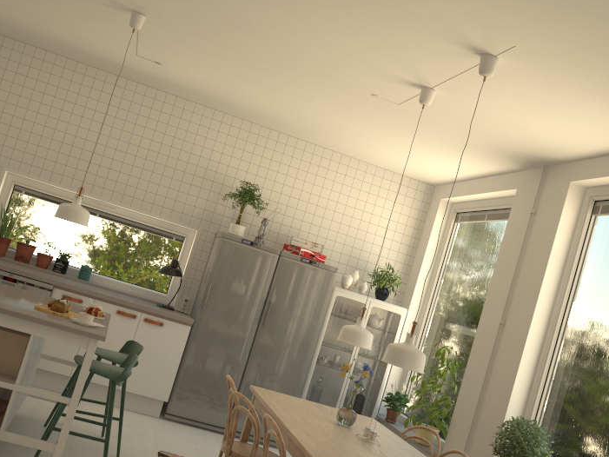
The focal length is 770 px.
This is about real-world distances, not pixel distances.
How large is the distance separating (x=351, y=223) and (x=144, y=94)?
2.39 m

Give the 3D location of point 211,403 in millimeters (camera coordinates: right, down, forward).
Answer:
(-839, 1579, 6933)

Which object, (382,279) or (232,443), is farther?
(382,279)

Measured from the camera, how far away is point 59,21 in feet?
19.6

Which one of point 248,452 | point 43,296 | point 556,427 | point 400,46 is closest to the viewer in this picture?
point 400,46

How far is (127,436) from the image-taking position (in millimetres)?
5885

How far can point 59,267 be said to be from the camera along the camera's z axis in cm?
717

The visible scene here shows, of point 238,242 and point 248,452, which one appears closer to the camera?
point 248,452

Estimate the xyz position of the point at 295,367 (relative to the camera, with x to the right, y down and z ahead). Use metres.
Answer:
(-0.08, 1.28, 7.11)

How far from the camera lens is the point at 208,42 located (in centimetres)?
532

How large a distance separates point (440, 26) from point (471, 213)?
12.3 ft

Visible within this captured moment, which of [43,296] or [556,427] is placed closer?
[556,427]

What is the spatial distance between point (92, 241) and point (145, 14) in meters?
2.92

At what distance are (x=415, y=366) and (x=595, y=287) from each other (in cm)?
192

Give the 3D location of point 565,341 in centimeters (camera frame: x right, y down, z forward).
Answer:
(178, 77, 525)

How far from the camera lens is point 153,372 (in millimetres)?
6790

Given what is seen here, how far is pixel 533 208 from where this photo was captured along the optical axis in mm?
5828

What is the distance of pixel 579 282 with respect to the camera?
17.4ft

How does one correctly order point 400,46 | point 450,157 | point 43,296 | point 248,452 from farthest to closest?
point 450,157
point 43,296
point 248,452
point 400,46

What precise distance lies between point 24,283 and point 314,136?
2.93m

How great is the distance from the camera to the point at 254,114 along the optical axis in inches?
283

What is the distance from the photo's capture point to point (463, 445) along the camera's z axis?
5.78 meters

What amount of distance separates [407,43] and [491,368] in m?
2.70
